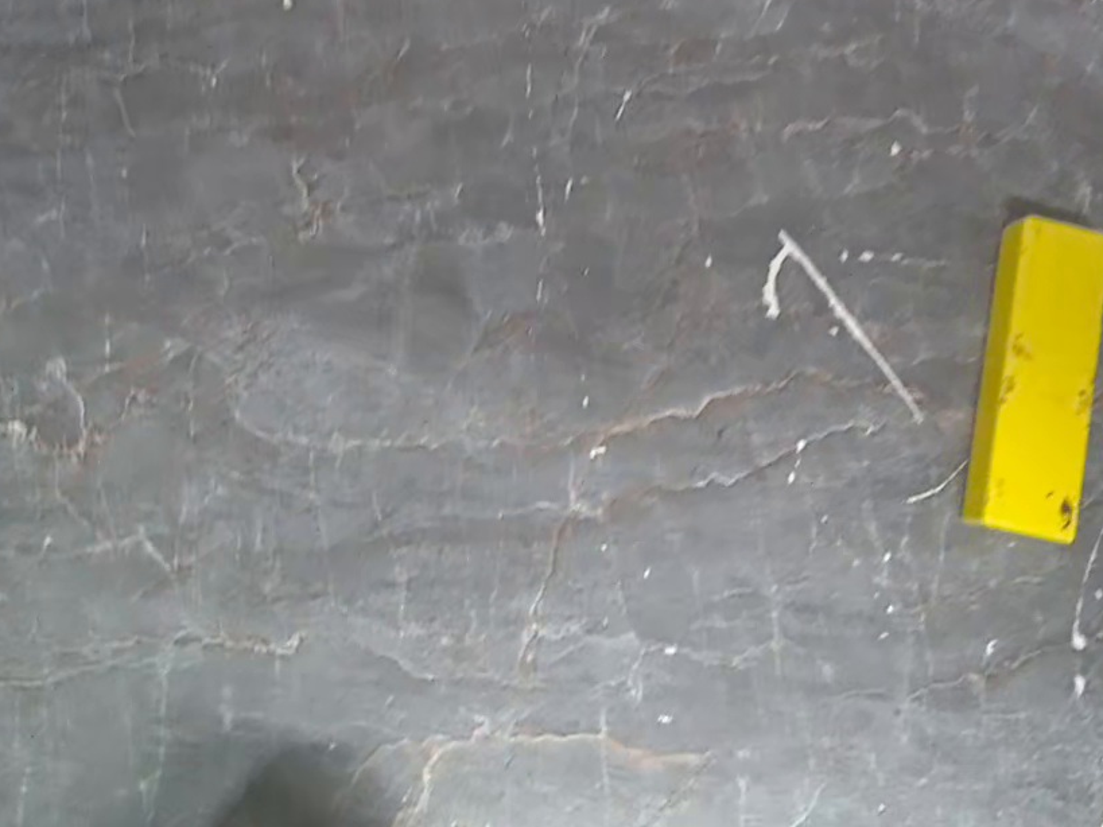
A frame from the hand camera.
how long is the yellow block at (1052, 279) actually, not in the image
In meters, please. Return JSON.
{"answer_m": 0.089}
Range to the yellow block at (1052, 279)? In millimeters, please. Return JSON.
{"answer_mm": 273}
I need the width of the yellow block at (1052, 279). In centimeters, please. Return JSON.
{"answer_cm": 3.3}
